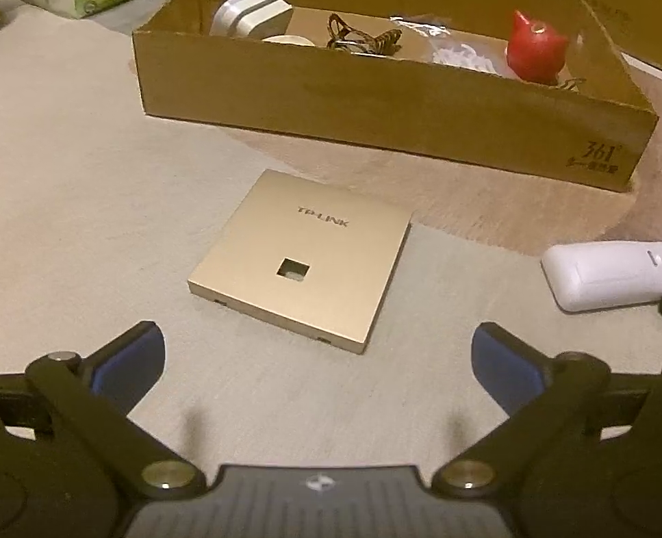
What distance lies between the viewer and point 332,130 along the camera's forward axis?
305 millimetres

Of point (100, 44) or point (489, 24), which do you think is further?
point (489, 24)

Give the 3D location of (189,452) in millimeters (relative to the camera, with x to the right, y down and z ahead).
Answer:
(-54, 73, 186)

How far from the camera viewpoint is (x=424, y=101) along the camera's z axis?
0.911ft

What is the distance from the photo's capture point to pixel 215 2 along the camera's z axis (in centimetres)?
38.1

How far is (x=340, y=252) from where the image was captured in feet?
0.804

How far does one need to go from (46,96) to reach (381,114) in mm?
257

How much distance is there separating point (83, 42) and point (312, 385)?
377mm

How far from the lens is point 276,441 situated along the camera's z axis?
0.632 ft

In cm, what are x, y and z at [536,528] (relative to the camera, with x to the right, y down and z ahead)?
(2.4, 3.1, 5.2)

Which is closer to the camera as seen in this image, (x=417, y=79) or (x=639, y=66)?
(x=417, y=79)

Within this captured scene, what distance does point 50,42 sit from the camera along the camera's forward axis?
1.281 feet

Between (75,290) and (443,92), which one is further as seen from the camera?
(443,92)

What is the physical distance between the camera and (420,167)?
30.4 cm

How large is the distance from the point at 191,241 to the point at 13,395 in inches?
7.03

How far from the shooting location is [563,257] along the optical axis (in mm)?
243

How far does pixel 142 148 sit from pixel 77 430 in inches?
10.26

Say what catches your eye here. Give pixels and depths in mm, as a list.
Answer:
- small red figurine (538, 48): 317 mm
- shallow open brown cardboard tray (387, 106): 285 mm
